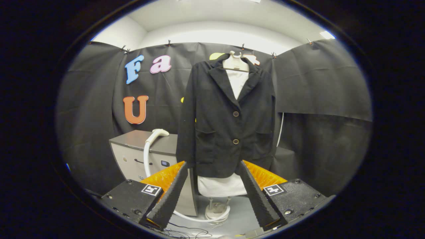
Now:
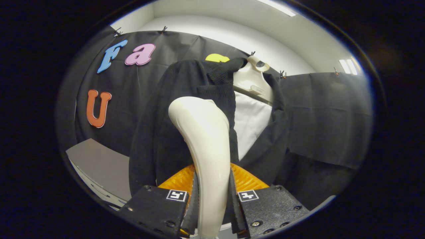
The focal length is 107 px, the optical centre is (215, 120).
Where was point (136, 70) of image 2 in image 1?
[163, 76]
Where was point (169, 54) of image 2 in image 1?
[183, 60]
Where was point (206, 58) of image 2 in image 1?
[210, 57]
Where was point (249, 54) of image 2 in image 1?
[241, 46]
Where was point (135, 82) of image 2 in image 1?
[165, 84]
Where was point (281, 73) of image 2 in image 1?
[272, 54]
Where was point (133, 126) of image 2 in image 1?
[172, 114]
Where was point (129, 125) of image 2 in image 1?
[168, 114]
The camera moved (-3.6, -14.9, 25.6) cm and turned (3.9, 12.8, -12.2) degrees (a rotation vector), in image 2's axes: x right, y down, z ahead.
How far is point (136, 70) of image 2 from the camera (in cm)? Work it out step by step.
Match in image 1: (163, 76)
Lens distortion: too large to triangulate
Depth by eye ≈ 44.9 cm
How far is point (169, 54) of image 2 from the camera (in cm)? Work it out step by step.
Match in image 1: (183, 60)
Lens distortion: too large to triangulate
Depth by eye ≈ 50.5 cm
